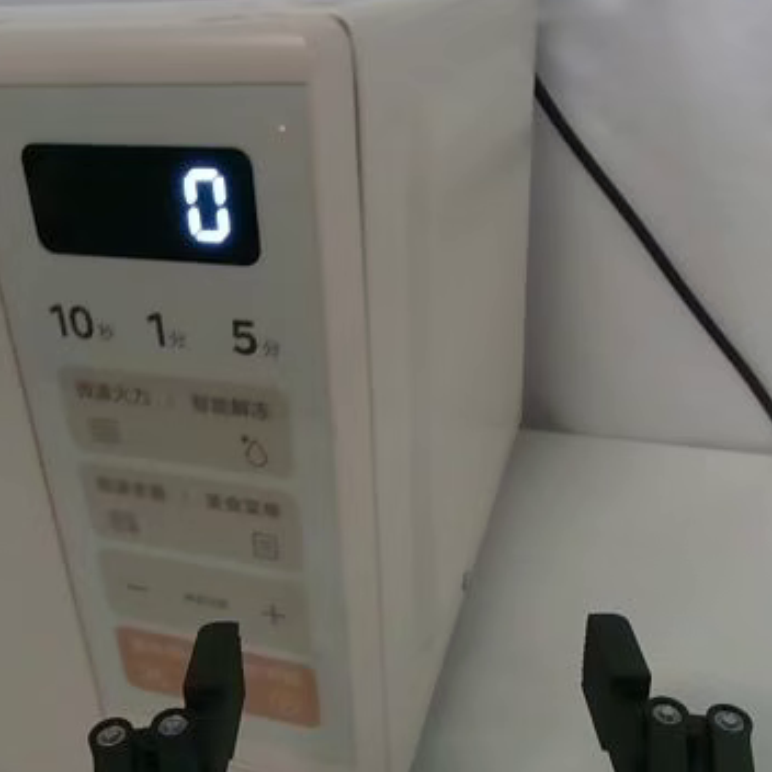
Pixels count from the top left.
grip width for the display located at (x=106, y=200) - 22 millimeters
the display located at (x=106, y=200) depth - 174 millimeters
